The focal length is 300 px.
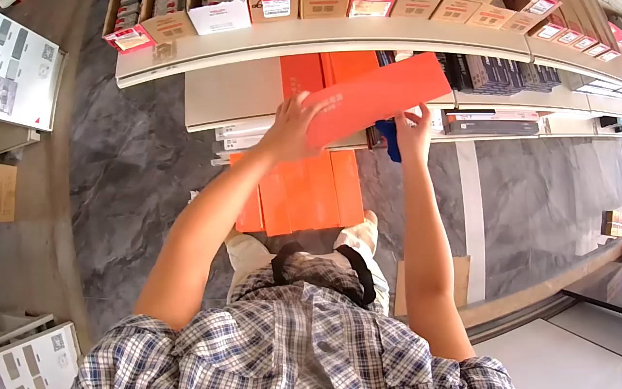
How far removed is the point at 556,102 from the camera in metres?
1.183

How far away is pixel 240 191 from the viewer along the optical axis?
1.453 feet

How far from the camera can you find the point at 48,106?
132.5cm

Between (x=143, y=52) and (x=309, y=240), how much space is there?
1.158 meters

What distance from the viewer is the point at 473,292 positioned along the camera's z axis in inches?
58.36

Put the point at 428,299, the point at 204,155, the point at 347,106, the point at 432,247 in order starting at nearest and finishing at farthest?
the point at 428,299 → the point at 432,247 → the point at 347,106 → the point at 204,155

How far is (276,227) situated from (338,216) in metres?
0.263

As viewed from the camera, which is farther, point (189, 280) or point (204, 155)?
point (204, 155)

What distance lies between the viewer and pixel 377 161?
142.1 centimetres

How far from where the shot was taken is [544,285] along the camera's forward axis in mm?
1463

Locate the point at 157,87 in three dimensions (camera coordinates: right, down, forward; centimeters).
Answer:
(-85.2, -59.5, 142.1)

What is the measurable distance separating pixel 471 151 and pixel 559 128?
0.745 meters

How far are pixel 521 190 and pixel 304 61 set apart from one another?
62.48 inches

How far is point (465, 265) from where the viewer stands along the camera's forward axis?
4.915 ft

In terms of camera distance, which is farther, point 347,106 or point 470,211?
point 470,211

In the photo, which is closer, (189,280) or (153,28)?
(189,280)

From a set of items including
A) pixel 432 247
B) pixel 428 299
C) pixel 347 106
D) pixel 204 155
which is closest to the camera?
pixel 428 299

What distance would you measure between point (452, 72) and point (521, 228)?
4.106ft

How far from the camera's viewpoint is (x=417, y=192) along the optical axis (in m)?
0.464

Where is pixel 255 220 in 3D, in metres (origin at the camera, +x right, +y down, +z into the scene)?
(-0.221, 0.102, 1.172)

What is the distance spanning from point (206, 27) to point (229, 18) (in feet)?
0.149

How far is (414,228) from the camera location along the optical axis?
0.451 m

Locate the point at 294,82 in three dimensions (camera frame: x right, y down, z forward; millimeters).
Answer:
(-41, -279, 703)
